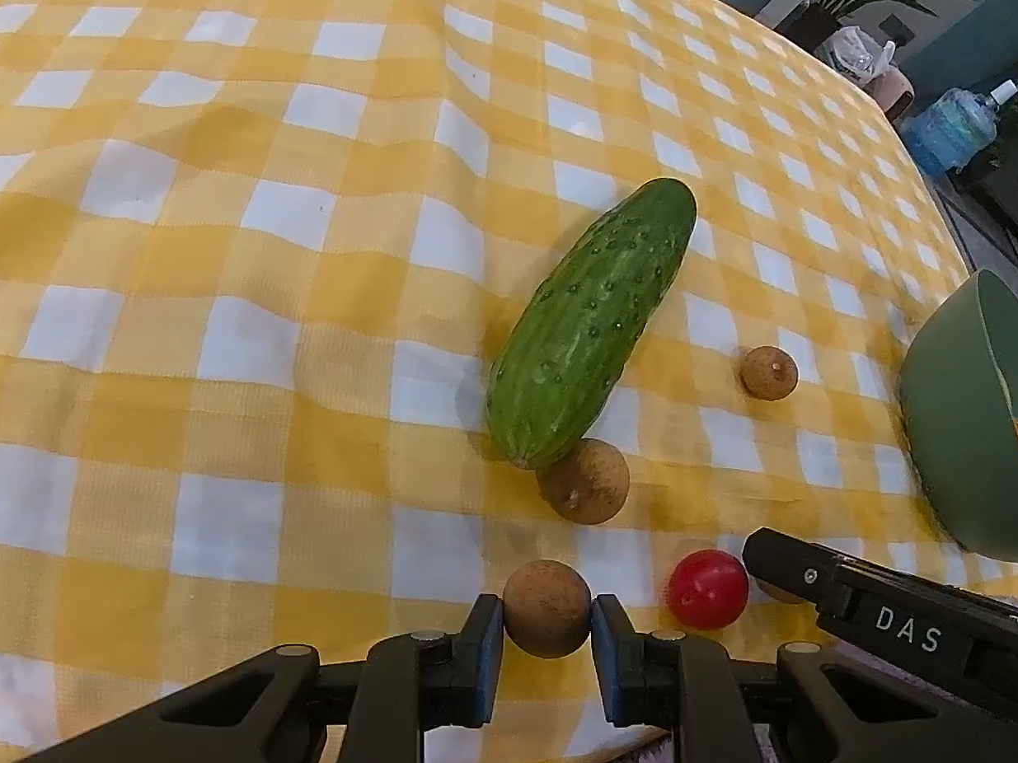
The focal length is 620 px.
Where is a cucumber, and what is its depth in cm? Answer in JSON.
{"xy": [567, 351], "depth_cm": 18.1}
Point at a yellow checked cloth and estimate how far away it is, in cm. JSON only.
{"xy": [232, 198], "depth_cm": 17.8}
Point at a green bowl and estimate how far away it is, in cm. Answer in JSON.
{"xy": [979, 369], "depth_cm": 26.2}
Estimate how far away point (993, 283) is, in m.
0.327
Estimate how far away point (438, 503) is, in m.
0.183
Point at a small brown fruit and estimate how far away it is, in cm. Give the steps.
Pixel: (544, 596)
Edges: (546, 560), (546, 657)
Size in the image = 657 − 560 = 97 px
True size ≈ 2.4 cm
Distance from the camera = focal length × true size ÷ size in the image = 620 × 2.4 ÷ 97 = 15.3 cm
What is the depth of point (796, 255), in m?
0.332
